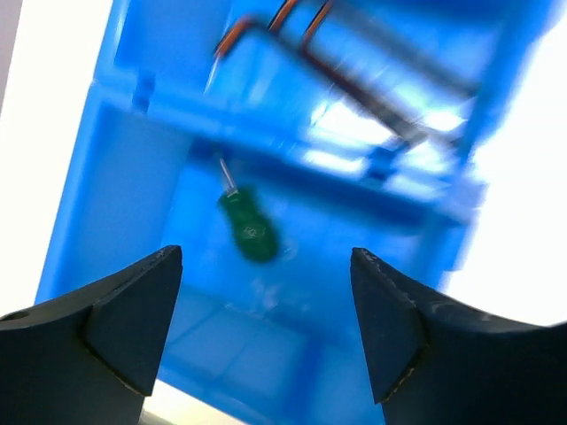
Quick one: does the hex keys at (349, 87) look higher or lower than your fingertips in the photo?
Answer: In the photo, the hex keys at (349, 87) appears higher than the fingertips.
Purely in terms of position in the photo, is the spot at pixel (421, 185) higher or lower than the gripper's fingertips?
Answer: The spot at pixel (421, 185) is higher in the photo.
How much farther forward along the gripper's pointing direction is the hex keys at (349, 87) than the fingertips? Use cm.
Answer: That'd be 17.8 centimeters.
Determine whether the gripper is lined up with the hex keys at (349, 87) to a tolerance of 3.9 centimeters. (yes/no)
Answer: No
